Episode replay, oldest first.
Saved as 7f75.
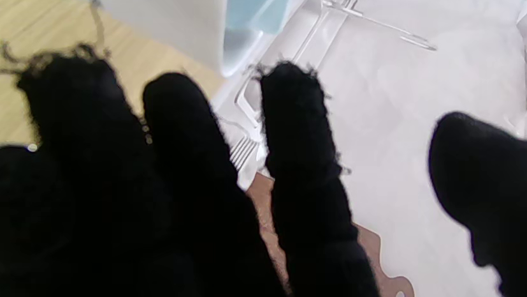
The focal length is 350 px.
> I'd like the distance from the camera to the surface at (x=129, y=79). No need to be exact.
31 cm
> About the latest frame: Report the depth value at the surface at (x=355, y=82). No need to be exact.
77 cm
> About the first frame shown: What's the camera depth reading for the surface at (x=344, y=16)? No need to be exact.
89 cm
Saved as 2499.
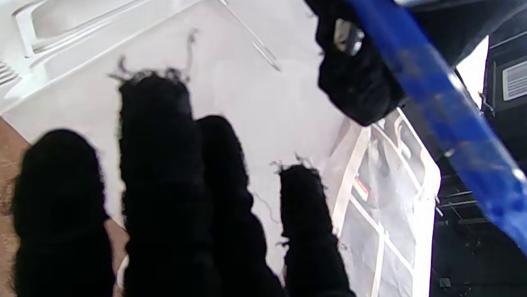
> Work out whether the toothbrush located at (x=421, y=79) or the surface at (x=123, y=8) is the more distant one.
the surface at (x=123, y=8)
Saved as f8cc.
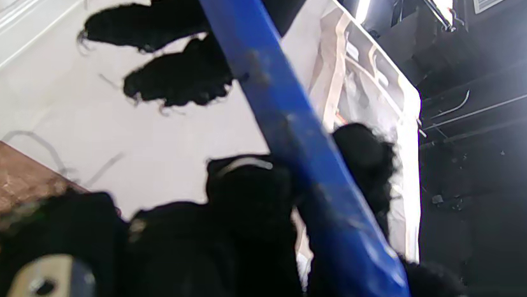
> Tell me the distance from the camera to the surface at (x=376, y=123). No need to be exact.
104 cm
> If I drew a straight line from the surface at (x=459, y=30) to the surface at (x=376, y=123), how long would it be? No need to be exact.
279 cm
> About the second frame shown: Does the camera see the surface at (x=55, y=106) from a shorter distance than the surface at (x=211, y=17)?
yes
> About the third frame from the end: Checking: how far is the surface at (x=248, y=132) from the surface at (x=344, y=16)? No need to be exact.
45 cm
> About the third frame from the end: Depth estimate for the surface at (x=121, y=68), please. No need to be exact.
29 cm
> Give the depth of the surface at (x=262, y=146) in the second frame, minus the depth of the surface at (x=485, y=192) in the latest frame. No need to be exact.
-226 cm
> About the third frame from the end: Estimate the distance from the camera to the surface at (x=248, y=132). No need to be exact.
67 cm
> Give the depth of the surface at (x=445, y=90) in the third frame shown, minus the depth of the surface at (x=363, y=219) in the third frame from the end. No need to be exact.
287 cm
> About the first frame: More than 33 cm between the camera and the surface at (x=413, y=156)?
yes
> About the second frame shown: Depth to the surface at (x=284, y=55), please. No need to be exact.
91 cm
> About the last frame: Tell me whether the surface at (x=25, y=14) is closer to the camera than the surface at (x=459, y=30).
yes
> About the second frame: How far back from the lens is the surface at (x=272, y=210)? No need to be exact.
68 cm
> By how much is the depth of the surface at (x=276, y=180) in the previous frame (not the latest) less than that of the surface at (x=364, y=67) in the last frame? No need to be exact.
42 cm
